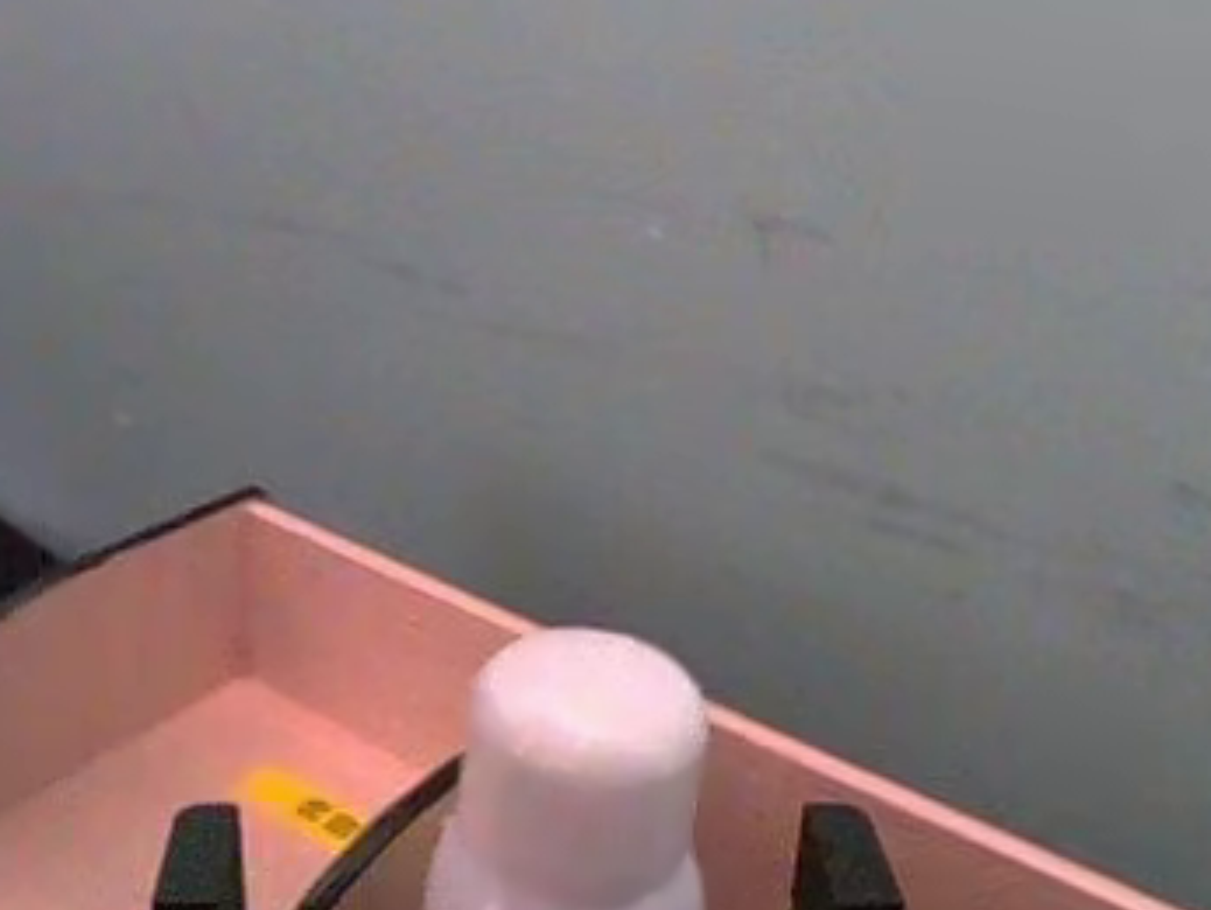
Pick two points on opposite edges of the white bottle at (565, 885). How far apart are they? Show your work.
Real size: about 4.2 cm
Opposite edges: (428, 873), (703, 899)
Size in pixels = sqrt((703 - 428)^2 + (899 - 873)^2) = 276 px
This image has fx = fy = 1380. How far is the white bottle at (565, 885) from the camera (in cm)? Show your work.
Depth = focal length * real size / size in pixels = 1380 * 4.2 / 276 = 21.0 cm
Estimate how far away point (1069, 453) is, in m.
0.302
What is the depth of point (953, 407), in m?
0.318
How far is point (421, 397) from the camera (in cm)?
43.3
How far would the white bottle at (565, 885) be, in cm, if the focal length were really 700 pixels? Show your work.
Depth = focal length * real size / size in pixels = 700 * 4.2 / 276 = 10.7 cm
